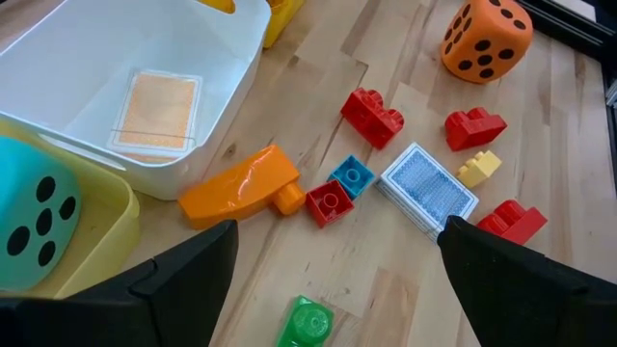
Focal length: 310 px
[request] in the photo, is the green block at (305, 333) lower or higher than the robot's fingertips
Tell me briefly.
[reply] The green block at (305, 333) is lower in the photo.
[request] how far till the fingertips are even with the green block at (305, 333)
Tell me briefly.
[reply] Looks like 2.7 inches.
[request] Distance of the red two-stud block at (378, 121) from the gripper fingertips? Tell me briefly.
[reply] It's 9.2 inches.
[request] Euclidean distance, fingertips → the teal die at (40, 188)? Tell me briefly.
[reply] I estimate 7.7 inches.
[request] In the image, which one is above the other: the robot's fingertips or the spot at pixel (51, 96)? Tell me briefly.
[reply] The spot at pixel (51, 96) appears above the robot's fingertips in the image.
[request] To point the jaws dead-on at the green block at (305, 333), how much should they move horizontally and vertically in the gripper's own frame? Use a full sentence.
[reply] The gripper should go 0.6 inches to the left and 4.7 inches down.
